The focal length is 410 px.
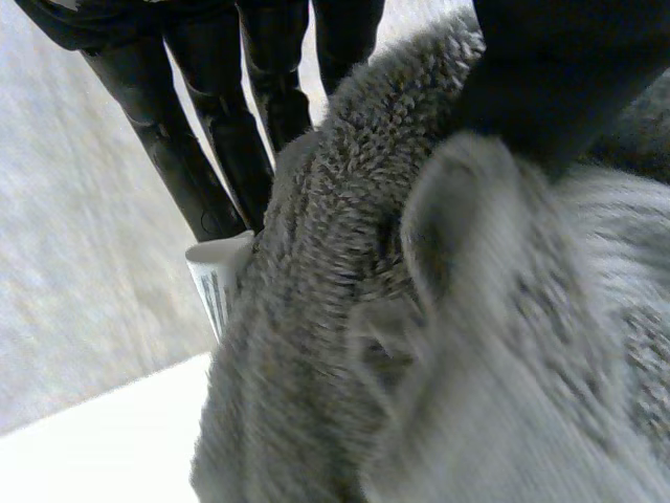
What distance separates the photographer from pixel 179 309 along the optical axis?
59.4 centimetres

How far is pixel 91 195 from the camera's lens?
0.538 meters

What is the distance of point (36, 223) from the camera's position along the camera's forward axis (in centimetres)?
51.9

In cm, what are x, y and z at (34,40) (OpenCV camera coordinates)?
(-36.8, -26.1, 49.7)

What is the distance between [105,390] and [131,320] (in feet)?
0.350

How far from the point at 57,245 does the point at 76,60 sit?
238 mm

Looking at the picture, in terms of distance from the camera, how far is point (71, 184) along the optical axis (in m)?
0.524

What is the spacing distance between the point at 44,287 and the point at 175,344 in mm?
184

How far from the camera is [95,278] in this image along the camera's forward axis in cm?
55.0

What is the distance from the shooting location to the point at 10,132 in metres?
0.489

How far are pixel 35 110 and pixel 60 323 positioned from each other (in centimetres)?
27.3

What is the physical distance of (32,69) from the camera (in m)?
0.496

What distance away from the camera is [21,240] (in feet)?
1.696

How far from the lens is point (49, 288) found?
53.6 cm

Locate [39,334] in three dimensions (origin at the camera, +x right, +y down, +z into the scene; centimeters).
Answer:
(-39.3, 10.6, 53.9)

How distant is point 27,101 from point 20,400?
0.385 m

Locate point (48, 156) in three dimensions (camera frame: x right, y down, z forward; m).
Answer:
(-0.359, -0.123, 0.509)

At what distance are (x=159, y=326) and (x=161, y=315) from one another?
0.051ft
